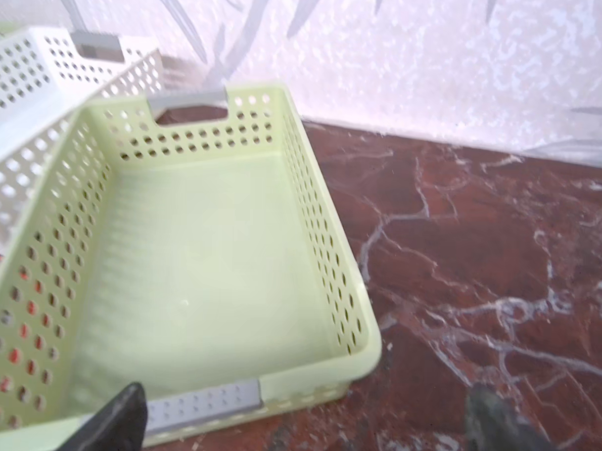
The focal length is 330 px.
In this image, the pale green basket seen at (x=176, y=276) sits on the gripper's left.
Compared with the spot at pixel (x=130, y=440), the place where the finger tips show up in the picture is higher.
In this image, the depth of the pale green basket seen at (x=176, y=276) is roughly 29.0 cm.
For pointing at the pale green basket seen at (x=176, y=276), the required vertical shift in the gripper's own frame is down.
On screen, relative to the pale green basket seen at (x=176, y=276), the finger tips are lower.
